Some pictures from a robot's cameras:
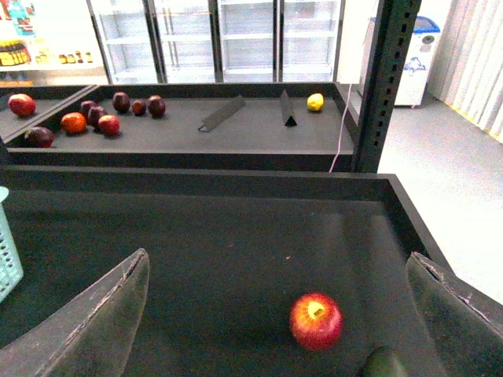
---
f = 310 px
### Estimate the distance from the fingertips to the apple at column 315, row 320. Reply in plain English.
Around 15.8 inches to the apple at column 315, row 320.

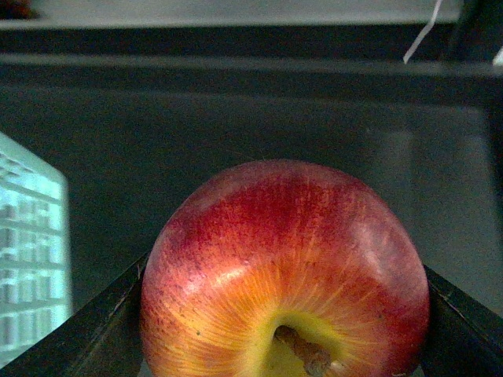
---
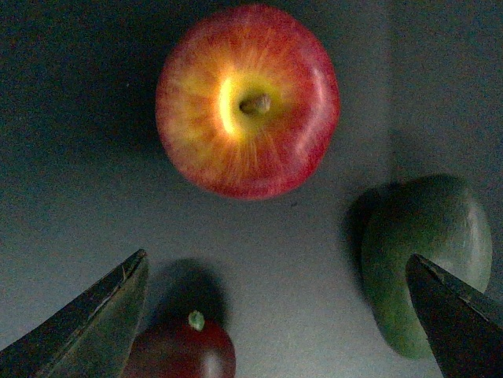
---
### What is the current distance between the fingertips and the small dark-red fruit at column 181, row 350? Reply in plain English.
My estimate: 3.3 inches.

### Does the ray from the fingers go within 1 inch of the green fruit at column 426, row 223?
no

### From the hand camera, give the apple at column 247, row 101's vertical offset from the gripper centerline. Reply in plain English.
Estimate: 1.6 inches up.

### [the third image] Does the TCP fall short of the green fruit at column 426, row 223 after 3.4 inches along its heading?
no

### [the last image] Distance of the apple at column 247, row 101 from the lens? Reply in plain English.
It's 4.6 inches away.

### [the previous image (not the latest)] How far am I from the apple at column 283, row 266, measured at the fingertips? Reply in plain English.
roughly 1.6 inches

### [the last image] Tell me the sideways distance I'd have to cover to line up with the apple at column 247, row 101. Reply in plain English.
Should be 0.4 inches to the left.

